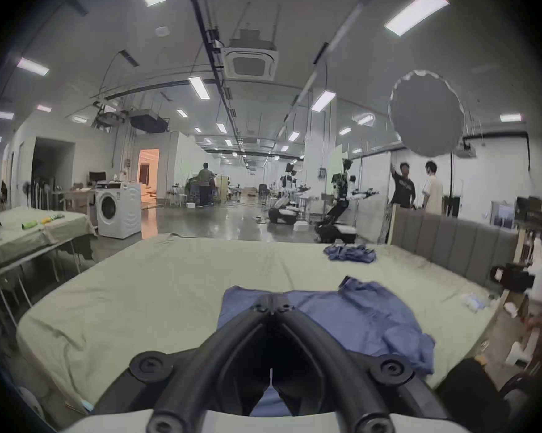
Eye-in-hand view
Q1. What's the depth to the surface at x=349, y=216?
[a] 12.24m [b] 3.97m [c] 6.97m
A1. b

Q2. Determine whether the surface at x=118, y=244 is located at a distance greater than 4m from the camera.
[a] Yes [b] No
A2. b

Q3. Distance of the surface at x=293, y=136 from the lens?
[a] 47.84m [b] 13.92m [c] 25.81m [d] 7.51m
A3. d

